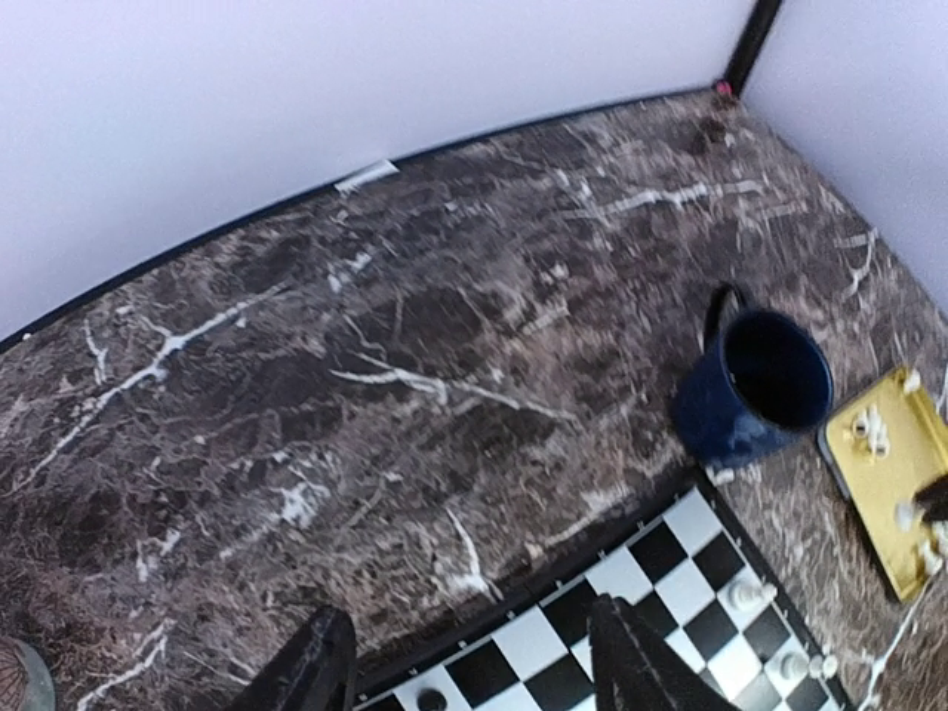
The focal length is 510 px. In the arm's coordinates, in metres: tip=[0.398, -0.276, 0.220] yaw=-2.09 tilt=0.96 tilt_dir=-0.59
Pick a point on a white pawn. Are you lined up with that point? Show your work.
White pawn: pixel (745, 593)
Going straight down, the gripper lands at: (437, 631)
Gap right in the picture ≈ 0.192 m
Gap up in the picture ≈ 0.005 m
Picture right, in the arm's axes = (cos(yaw), sin(yaw)) = (cos(-2.09), sin(-2.09)) = (-0.496, -0.868)
Picture up, in the arm's axes = (-sin(yaw), cos(yaw)) = (0.868, -0.496)
Move = gap right · picture right + gap up · picture up = 0.192 · (-0.496, -0.868) + 0.005 · (0.868, -0.496) = (-0.091, -0.169) m
Goal = tip + move = (0.398, -0.276) + (-0.091, -0.169) = (0.307, -0.445) m
Distance to move = √((-0.091)² + (-0.169)²) = 0.192 m
Lined up (within 0.02 m)? 0.192 ≥ 0.02, so no
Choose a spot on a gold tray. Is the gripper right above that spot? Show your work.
Gold tray: pixel (874, 482)
Going straight down, the gripper lands at: (437, 631)
Gap right in the picture ≈ 0.362 m
Gap up in the picture ≈ 0.071 m
Picture right, in the arm's axes = (cos(yaw), sin(yaw)) = (cos(-2.09), sin(-2.09)) = (-0.496, -0.868)
Picture up, in the arm's axes = (-sin(yaw), cos(yaw)) = (0.868, -0.496)
Move = gap right · picture right + gap up · picture up = 0.362 · (-0.496, -0.868) + 0.071 · (0.868, -0.496) = (-0.118, -0.349) m
Goal = tip + move = (0.398, -0.276) + (-0.118, -0.349) = (0.280, -0.625) m
Distance to move = √((-0.118)² + (-0.349)²) = 0.368 m
Lined up (within 0.02 m)? 0.368 ≥ 0.02, so no
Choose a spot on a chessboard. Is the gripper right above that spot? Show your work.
Chessboard: pixel (679, 566)
Going straight down, the gripper lands at: (437, 631)
Gap right in the picture ≈ 0.147 m
Gap up in the picture ≈ 0.030 m
Picture right, in the arm's axes = (cos(yaw), sin(yaw)) = (cos(-2.09), sin(-2.09)) = (-0.496, -0.868)
Picture up, in the arm's axes = (-sin(yaw), cos(yaw)) = (0.868, -0.496)
Move = gap right · picture right + gap up · picture up = 0.147 · (-0.496, -0.868) + 0.030 · (0.868, -0.496) = (-0.047, -0.142) m
Goal = tip + move = (0.398, -0.276) + (-0.047, -0.142) = (0.351, -0.418) m
Distance to move = √((-0.047)² + (-0.142)²) = 0.150 m
Lined up (within 0.02 m)? 0.150 ≥ 0.02, so no
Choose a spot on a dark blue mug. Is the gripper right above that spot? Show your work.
Dark blue mug: pixel (759, 388)
Going straight down, the gripper lands at: (437, 631)
Gap right in the picture ≈ 0.238 m
Gap up in the picture ≈ 0.151 m
Picture right, in the arm's axes = (cos(yaw), sin(yaw)) = (cos(-2.09), sin(-2.09)) = (-0.496, -0.868)
Picture up, in the arm's axes = (-sin(yaw), cos(yaw)) = (0.868, -0.496)
Move = gap right · picture right + gap up · picture up = 0.238 · (-0.496, -0.868) + 0.151 · (0.868, -0.496) = (0.013, -0.281) m
Goal = tip + move = (0.398, -0.276) + (0.013, -0.281) = (0.411, -0.557) m
Distance to move = √(0.013² + (-0.281)²) = 0.281 m
Lined up (within 0.02 m)? 0.281 ≥ 0.02, so no
